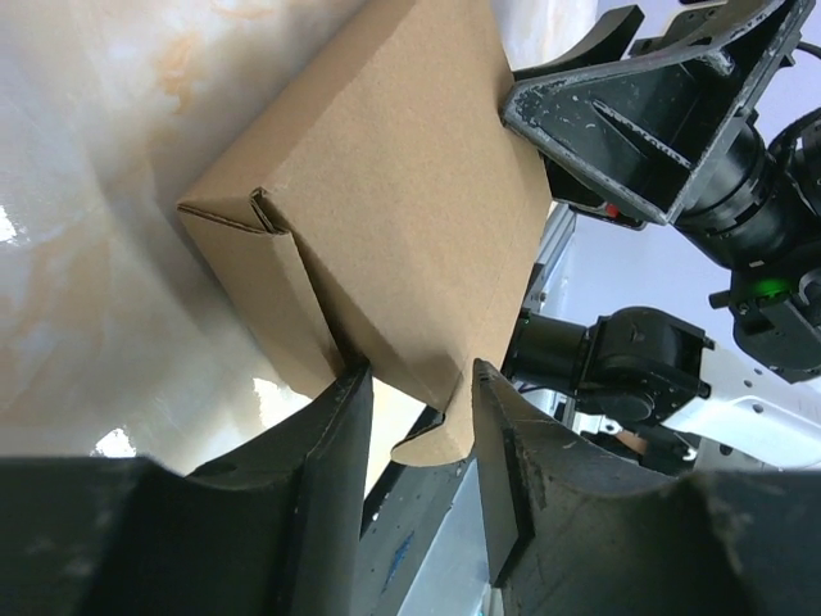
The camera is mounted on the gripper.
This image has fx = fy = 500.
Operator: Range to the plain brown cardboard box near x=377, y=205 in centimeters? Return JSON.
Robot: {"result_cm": 12.2}
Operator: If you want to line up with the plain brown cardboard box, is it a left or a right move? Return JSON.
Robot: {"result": "left"}
